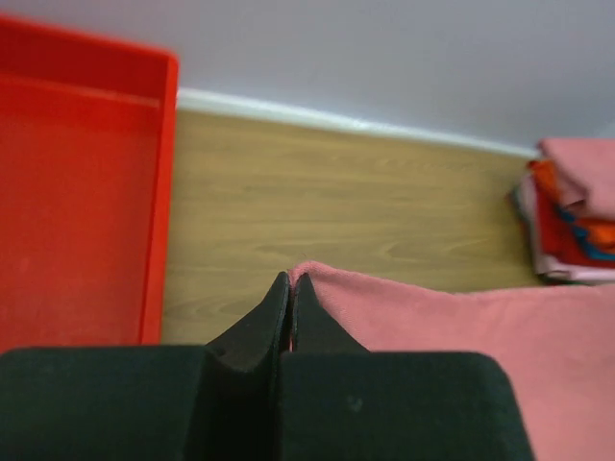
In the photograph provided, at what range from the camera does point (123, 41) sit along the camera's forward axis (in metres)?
0.459

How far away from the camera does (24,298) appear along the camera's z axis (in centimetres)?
34.7

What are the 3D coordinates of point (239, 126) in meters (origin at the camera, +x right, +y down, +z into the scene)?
(-0.105, -0.163, 0.562)

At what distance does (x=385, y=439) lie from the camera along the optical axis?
2.9 cm

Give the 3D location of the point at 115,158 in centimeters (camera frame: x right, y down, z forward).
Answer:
(-23.8, -9.3, 45.7)

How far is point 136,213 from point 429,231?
41.1 cm

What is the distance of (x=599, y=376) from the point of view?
30.5 cm

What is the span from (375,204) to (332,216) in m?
0.081

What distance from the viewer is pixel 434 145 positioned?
0.707 metres

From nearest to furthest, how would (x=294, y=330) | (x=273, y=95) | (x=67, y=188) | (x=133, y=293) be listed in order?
(x=294, y=330) → (x=133, y=293) → (x=67, y=188) → (x=273, y=95)

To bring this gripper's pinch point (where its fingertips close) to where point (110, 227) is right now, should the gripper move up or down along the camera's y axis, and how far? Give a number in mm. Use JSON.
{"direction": "up", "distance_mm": 27}

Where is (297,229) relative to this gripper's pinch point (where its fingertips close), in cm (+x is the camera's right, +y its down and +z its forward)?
(-1.0, -2.7, 35.0)

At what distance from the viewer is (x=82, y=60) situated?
46.3 cm

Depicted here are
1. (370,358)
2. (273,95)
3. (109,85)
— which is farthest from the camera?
(273,95)

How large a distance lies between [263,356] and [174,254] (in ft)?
1.244

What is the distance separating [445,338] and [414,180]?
399 millimetres

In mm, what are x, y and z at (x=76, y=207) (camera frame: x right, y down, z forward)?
(-256, -30, 409)

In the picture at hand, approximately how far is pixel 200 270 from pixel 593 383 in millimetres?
383

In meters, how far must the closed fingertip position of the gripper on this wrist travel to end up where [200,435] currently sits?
0.111

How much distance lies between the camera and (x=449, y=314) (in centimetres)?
28.6

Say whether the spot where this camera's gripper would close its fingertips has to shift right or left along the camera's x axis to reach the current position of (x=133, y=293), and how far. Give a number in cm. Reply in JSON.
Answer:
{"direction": "left", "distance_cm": 17.5}

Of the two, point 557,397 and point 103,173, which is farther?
point 103,173

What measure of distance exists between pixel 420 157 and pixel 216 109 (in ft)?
1.175

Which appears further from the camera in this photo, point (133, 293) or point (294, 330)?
point (133, 293)

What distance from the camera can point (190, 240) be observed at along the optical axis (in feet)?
1.440

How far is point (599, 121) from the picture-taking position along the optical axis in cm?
78.1

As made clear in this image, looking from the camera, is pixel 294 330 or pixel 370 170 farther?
pixel 370 170
